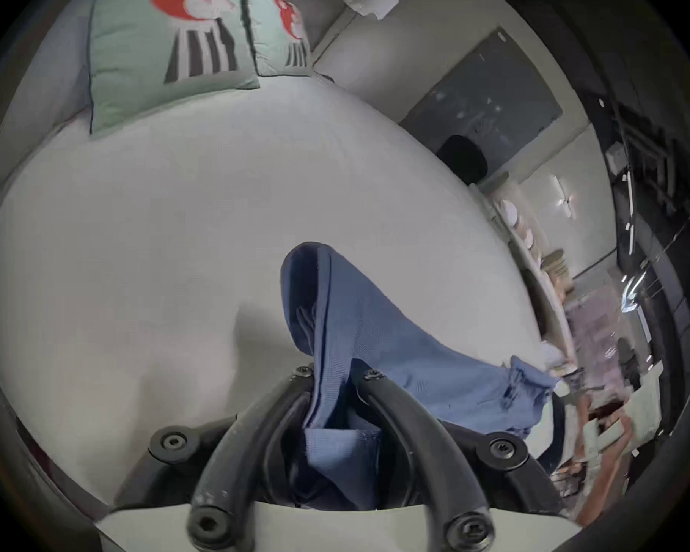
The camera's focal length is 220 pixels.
<question>From the camera, how far is the surface at (202, 377)?</question>
<answer>128 millimeters</answer>
<question>I'd like the distance from the camera to the surface at (518, 178).</question>
<answer>2293 millimeters</answer>
<question>Need to know the nearer one: the surface at (374, 189) or the surface at (227, 122).</question>
<answer>the surface at (227, 122)</answer>
